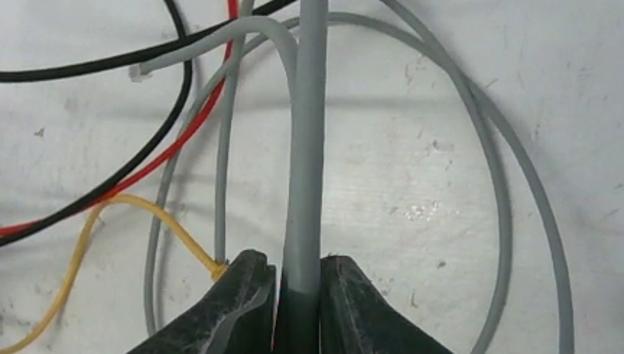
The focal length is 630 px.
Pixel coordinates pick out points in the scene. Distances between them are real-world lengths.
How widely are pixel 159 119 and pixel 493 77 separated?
246 millimetres

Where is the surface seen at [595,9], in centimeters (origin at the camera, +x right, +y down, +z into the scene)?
(16.6, -9.8, 36.7)

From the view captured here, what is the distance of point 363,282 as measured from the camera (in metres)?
0.118

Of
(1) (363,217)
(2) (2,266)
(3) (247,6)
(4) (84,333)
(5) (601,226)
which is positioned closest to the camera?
(5) (601,226)

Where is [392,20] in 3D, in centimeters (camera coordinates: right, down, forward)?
(5.3, -10.2, 41.4)

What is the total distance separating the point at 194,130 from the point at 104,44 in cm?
12.0

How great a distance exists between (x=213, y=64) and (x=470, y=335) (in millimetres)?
261

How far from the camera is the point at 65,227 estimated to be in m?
0.504

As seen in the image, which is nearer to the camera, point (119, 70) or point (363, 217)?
point (363, 217)

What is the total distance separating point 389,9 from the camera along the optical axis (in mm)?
415

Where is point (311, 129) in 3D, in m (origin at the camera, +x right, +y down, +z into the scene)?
(0.000, -0.010, 0.129)

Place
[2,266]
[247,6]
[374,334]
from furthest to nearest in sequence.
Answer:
[2,266] > [247,6] > [374,334]

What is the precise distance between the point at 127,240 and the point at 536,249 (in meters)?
0.295

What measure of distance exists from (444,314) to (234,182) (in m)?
0.170

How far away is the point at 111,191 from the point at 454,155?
26.3 centimetres

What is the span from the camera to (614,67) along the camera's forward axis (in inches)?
14.18

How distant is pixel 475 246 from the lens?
381 mm

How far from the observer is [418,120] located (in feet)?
1.317

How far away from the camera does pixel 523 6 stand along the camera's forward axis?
0.382m

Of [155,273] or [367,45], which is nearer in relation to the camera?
[367,45]

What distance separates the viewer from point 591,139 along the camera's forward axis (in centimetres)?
36.1

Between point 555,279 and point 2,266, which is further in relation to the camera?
point 2,266

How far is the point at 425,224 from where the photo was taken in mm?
394
